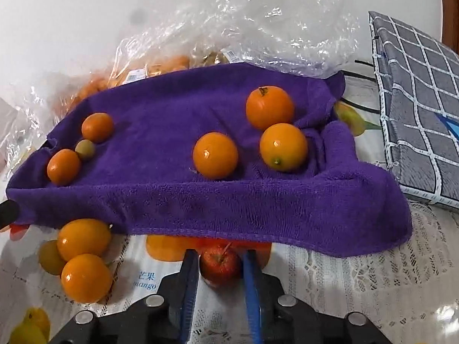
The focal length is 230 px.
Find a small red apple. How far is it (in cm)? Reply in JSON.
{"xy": [219, 263], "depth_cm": 11.3}
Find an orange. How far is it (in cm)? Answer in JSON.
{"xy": [215, 152], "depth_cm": 15.5}
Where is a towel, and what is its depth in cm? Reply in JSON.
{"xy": [341, 206], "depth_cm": 10.4}
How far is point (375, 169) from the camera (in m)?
0.103
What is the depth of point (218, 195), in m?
0.121
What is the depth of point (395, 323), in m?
0.083
